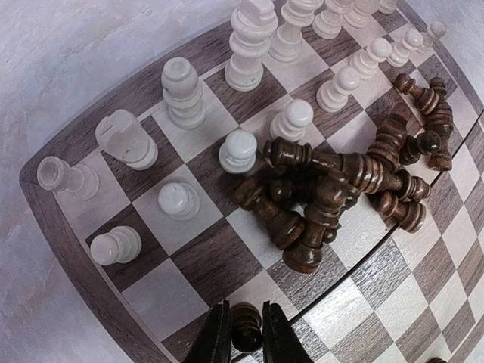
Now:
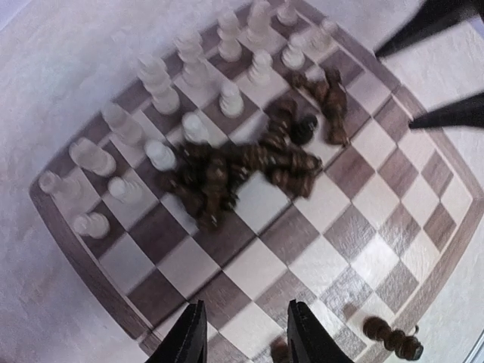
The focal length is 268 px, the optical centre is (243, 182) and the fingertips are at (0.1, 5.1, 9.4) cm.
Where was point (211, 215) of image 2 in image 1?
[309, 249]
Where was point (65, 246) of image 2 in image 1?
[70, 265]
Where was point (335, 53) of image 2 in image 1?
[431, 59]
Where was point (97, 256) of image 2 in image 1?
[121, 288]
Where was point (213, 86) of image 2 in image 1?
[306, 66]
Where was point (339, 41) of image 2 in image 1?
[433, 46]
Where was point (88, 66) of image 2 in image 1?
[120, 15]
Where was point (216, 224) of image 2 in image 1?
[312, 261]
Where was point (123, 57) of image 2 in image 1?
[170, 9]
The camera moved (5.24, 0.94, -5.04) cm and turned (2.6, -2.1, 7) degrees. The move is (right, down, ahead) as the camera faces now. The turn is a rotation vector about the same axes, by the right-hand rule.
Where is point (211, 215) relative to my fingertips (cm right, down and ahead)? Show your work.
Match in image 1: (309, 249)
Lens distortion: small
Without the rotation = (309, 249) rotated by (-2.6, 2.1, -7) degrees = (329, 253)
Parallax in x = 329 - 211 = 118 px
Pixels from centre = 329 - 243 = 86 px
Depth = (focal length · move right - pixels from centre · move ahead) / parallax = (268 · 5.24 - 86 · (-5.04)) / 118 = (1404.32 - (-433.44)) / 118 = 1837.76 / 118 = 15.6 cm
Right of the camera = (x - centre x) · depth / focal length = (211 - 243) · 15.6 / 268 = -1.9 cm
Down from the camera = (y - centre y) · depth / focal length = (215 - 182) · 15.6 / 268 = 1.9 cm
Offset = (right, down, depth) - fingertips = (-1.9, 1.9, 15.6) - (0.1, 5.1, 9.4) = (-2.0, -3.2, 6.2) cm
Would the fingertips close on that exact spot? no
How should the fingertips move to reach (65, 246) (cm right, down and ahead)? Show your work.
Match in image 1: (70, 265)
Lens distortion: large, but it mostly cancels out here
Without the rotation = (70, 265) rotated by (-2.6, 2.1, -7) degrees = (93, 296)
Parallax in y = 296 - 246 = 50 px
Pixels from centre = 296 - 182 = 114 px
Depth = (focal length · move down - pixels from centre · move ahead) / parallax = (268 · 0.94 - 114 · (-5.04)) / 50 = (251.92 - (-574.56)) / 50 = 826.48 / 50 = 16.5 cm
Right of the camera ≈ -13.2 cm
Down from the camera ≈ 4.8 cm
Offset = (right, down, depth) - fingertips = (-13.2, 4.8, 16.5) - (0.1, 5.1, 9.4) = (-13.3, -0.3, 7.1) cm
Would the fingertips close on that exact spot? no
